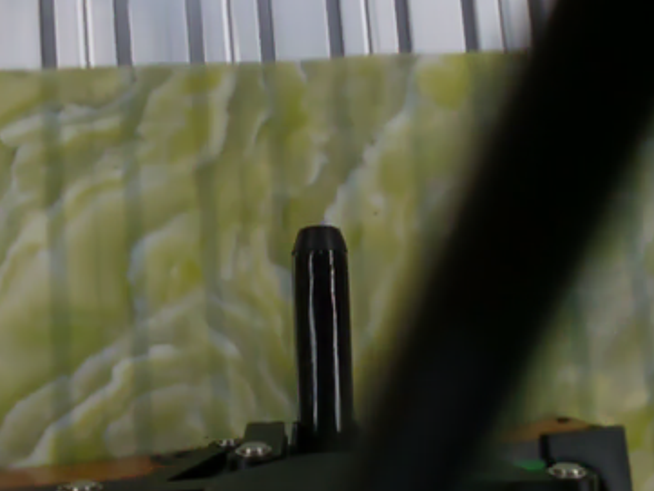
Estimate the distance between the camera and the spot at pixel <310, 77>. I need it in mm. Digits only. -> 467
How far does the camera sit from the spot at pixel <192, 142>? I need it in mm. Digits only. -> 456
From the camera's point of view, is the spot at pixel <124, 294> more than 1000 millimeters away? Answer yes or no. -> No
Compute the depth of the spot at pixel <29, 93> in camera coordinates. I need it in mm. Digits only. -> 451
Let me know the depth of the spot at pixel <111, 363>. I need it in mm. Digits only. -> 437
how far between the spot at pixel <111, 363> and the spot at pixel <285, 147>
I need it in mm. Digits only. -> 151
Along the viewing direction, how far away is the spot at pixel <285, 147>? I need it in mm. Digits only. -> 460
